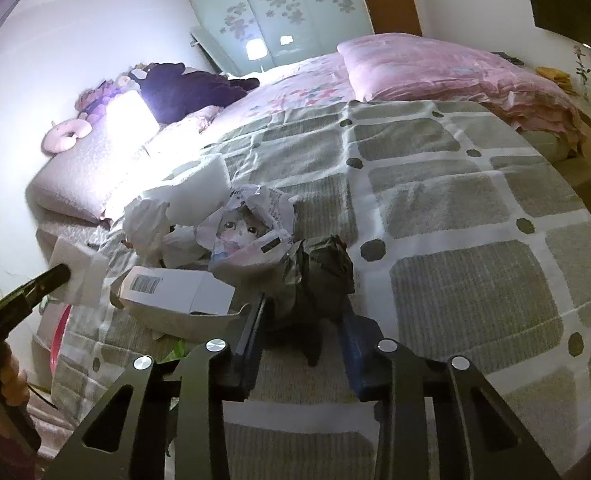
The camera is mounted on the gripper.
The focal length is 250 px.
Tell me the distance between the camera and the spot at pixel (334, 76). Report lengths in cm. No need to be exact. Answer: 101cm.
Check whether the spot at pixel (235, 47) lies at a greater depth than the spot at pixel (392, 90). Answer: yes
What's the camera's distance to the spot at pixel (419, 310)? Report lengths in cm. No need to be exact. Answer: Around 12cm.
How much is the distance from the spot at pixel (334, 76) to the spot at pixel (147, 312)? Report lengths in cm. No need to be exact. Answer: The distance is about 125cm.
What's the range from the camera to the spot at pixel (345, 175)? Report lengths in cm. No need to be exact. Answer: I'd estimate 21cm.
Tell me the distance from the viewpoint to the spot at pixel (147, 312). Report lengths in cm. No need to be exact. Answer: Around 14cm.
